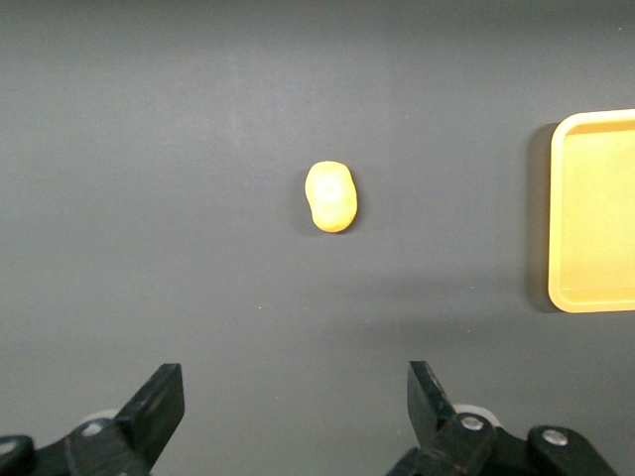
Depth to the potato, please. Don't guess: give "absent" if it isn't shown.
Answer: Approximately 19.0 inches
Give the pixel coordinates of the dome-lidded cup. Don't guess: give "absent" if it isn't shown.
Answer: absent
